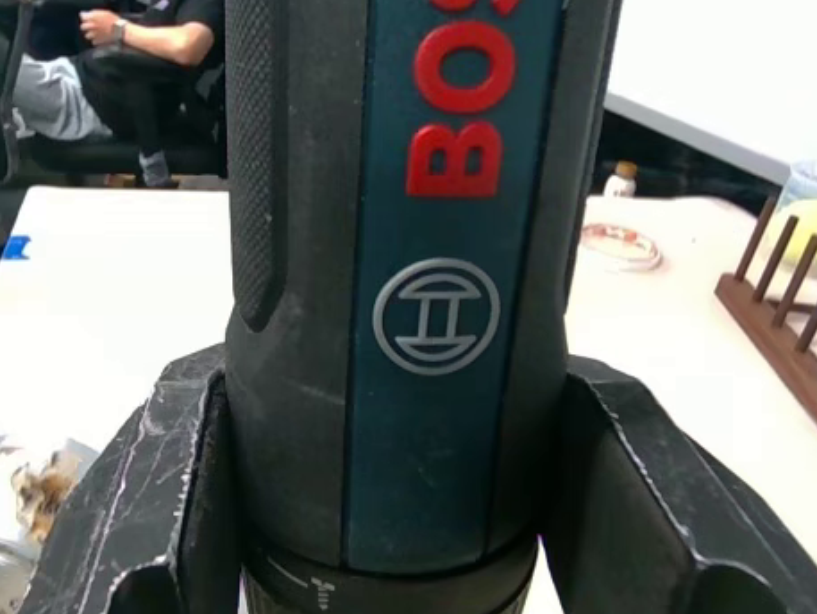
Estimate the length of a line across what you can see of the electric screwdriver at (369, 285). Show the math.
True span ≈ 3.2 cm
Endpoints: (235, 285), (567, 285)
Apparent span = 567 − 235 = 332 px
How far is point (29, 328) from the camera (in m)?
0.478
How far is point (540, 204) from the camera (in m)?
0.063
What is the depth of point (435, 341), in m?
0.065
